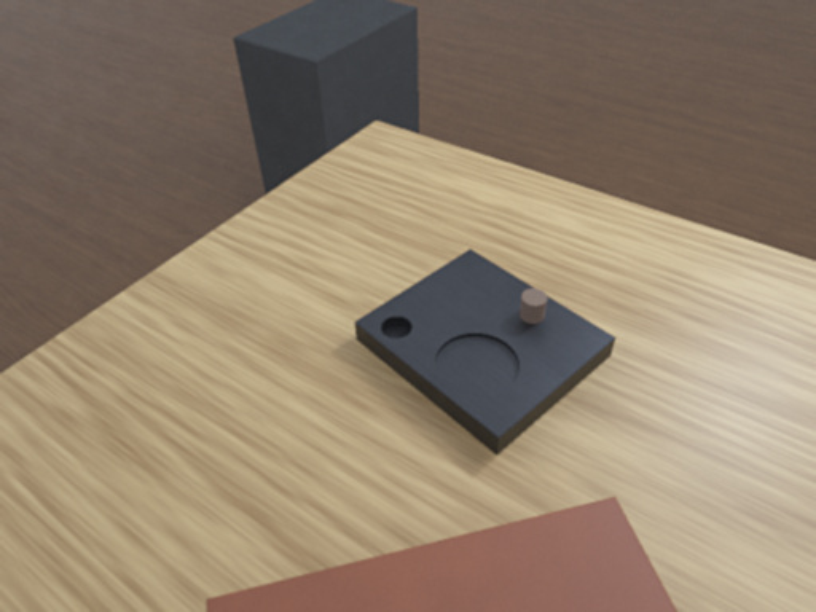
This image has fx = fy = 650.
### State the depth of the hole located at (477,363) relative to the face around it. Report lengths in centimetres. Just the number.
0.3

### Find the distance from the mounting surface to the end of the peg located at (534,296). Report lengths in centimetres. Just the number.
1.5

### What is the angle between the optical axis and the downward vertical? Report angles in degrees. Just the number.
47

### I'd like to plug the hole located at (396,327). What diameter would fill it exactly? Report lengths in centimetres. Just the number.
1.9

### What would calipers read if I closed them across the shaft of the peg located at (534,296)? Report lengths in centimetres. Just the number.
1.5

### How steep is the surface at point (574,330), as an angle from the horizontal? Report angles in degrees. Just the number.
0

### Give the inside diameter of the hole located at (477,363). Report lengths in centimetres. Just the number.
4.8

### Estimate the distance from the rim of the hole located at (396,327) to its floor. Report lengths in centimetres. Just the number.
0.9

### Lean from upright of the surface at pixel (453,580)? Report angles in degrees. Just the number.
90

